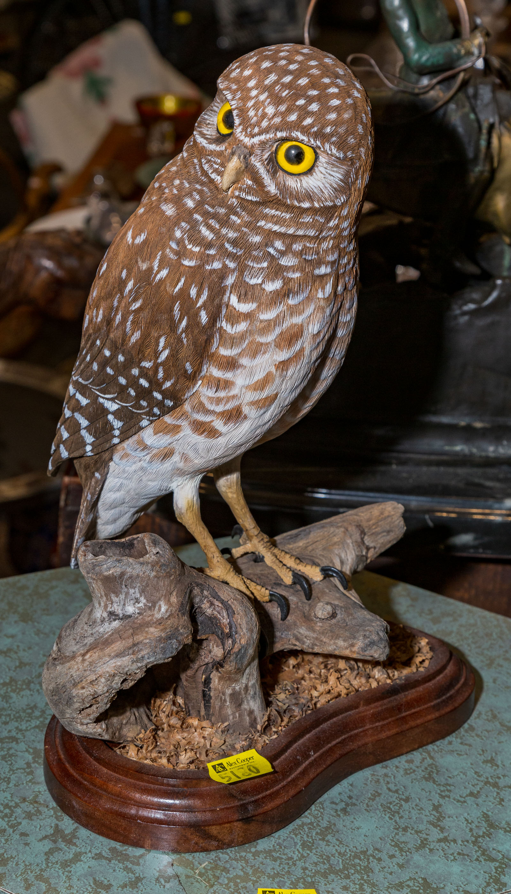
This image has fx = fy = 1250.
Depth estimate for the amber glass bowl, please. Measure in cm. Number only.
132.4
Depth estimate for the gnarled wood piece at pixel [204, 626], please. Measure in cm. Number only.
51.7
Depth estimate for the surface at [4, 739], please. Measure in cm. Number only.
56.1
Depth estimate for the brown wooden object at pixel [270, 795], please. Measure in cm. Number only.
51.0
